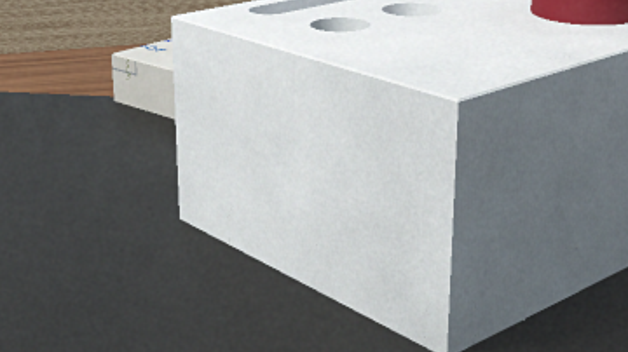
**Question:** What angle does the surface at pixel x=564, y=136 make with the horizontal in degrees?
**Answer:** 90

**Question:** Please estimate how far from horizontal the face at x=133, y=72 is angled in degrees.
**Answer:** 90

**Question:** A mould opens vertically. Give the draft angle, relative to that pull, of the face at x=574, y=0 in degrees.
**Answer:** 0

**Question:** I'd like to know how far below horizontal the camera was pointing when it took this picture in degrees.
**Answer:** 21

